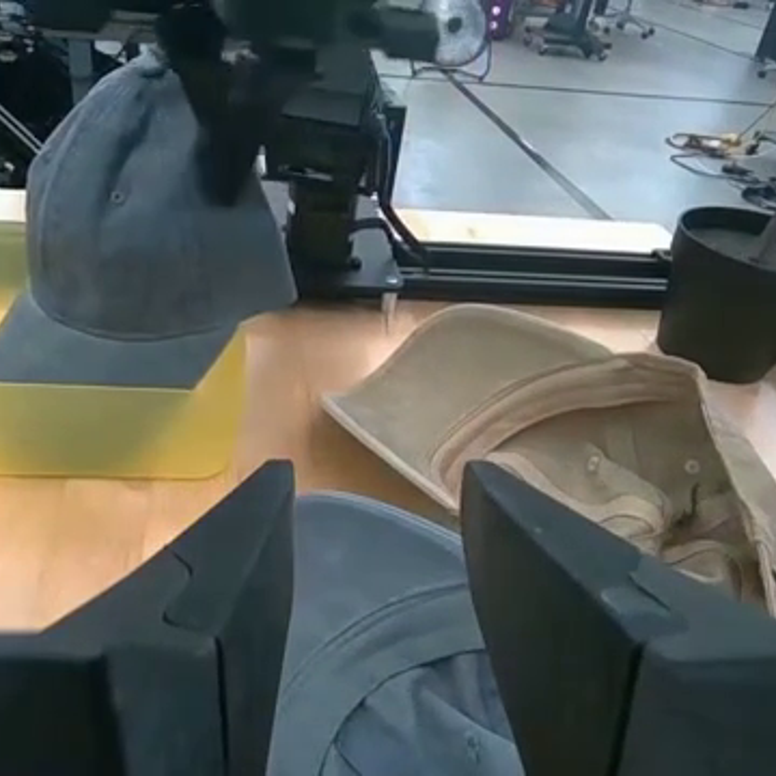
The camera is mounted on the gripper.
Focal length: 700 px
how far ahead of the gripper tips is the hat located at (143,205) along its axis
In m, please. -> 0.252 m
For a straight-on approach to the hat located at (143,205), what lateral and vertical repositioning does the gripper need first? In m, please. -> 0.090 m left, 0.018 m up
